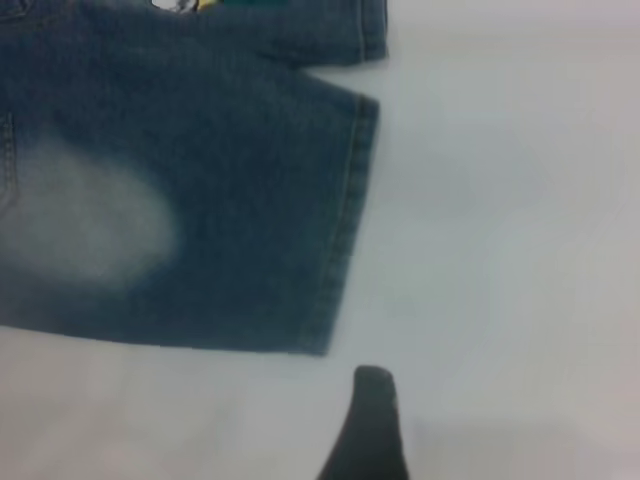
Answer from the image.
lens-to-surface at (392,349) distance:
0.396 m.
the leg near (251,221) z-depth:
0.428 m.
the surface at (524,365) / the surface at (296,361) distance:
0.145 m.
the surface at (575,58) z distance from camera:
0.444 m.
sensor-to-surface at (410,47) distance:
0.457 m.
